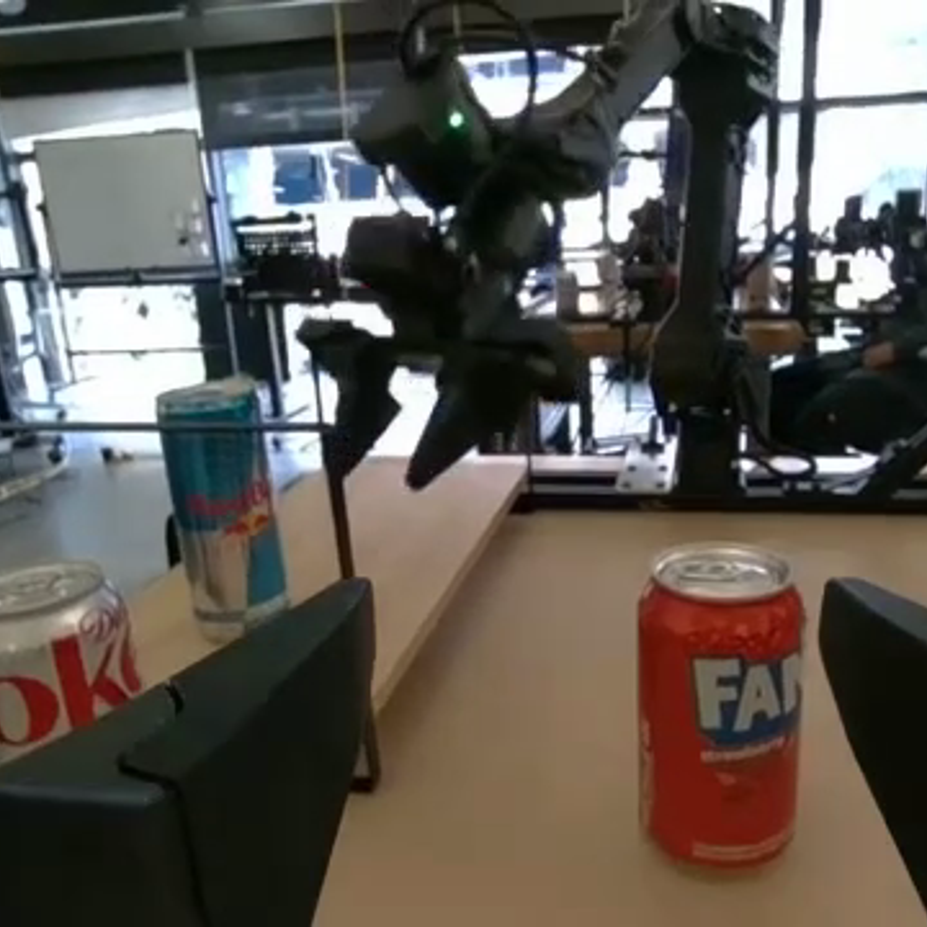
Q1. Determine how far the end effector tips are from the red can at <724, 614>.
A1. 20.9 centimetres away.

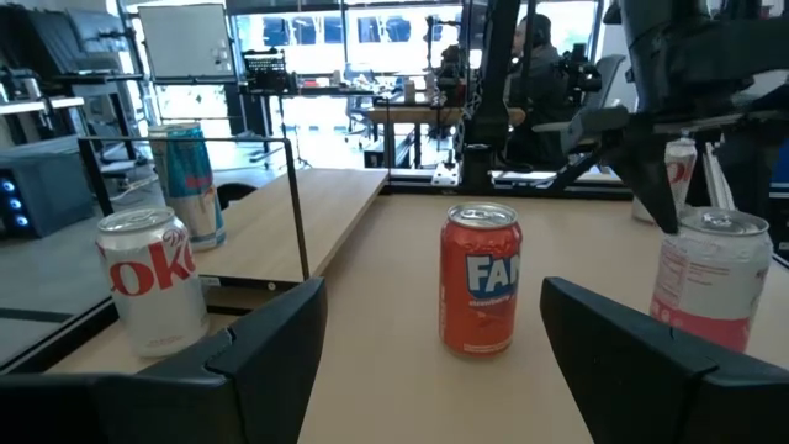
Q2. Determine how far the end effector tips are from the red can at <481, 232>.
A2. 19.8 centimetres away.

